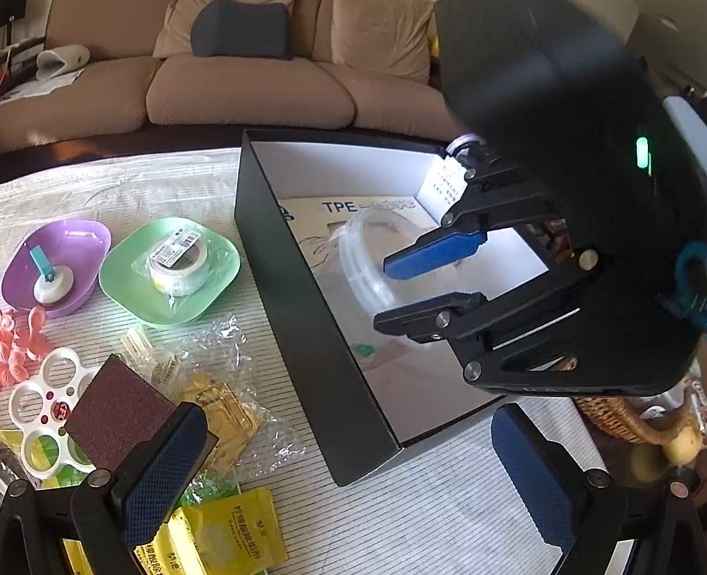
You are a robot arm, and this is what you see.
Say which is more distant from the camera: the brown sponge block at pixel (115, 414) or the striped cloth at pixel (406, 530). striped cloth
Of the black box at pixel (295, 293) and the spot at (90, 117), which lies nearer to the camera? black box at pixel (295, 293)
Which one's further back, the cup at pixel (359, 265) or the spot at (74, 199)? spot at (74, 199)
What's the depth to the spot at (126, 227)? I need it in mm. Just the number. 329
How much distance separates the camera from the spot at (180, 435)? I need it in mm. Just the number. 85
The yellow sachets at pixel (223, 547) — depth? I need it in mm. Just the number. 149
